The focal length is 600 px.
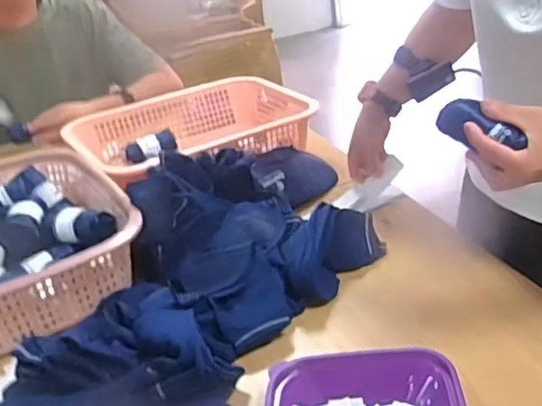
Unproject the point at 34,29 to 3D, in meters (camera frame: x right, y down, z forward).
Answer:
(-0.538, -0.402, 1.502)

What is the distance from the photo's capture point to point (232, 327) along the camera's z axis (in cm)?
69.8

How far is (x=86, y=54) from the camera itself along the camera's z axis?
1.591 meters

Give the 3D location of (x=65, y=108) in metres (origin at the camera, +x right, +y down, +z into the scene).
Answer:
(-0.457, -0.212, 1.450)

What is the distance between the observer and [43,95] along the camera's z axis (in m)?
1.543

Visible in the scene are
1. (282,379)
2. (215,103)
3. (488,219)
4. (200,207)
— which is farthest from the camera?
(215,103)

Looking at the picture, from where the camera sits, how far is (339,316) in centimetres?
74.6

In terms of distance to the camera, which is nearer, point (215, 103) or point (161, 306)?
point (161, 306)

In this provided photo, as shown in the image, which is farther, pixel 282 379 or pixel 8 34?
pixel 8 34

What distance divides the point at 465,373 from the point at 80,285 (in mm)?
482

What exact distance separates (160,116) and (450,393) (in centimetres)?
96.2

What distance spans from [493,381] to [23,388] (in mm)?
484

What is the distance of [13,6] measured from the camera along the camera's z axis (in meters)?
1.435

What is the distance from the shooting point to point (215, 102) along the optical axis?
4.457 feet

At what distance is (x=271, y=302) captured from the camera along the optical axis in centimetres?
73.0

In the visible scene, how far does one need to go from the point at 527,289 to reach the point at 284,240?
32.0 centimetres

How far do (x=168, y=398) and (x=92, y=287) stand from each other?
0.251m

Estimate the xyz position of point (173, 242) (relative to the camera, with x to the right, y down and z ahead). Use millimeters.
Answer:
(-129, 55, 845)

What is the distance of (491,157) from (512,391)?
9.90 inches

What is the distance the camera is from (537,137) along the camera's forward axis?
51.6 cm

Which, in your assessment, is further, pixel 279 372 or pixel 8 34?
pixel 8 34

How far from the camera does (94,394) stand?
61.1cm

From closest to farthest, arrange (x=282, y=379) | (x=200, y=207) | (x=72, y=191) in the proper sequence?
(x=282, y=379)
(x=200, y=207)
(x=72, y=191)
